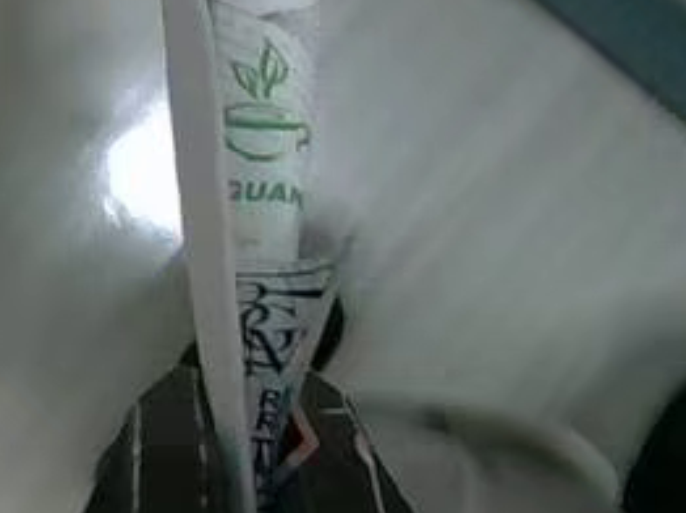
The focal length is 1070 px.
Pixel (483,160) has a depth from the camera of 24.8 inches.
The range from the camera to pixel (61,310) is 23.8 inches.
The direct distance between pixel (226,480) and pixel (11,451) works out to 22.3 inches.
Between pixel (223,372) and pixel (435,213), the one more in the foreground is pixel (223,372).
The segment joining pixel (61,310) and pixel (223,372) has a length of 21.1 inches.
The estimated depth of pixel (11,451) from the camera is 24.0 inches.
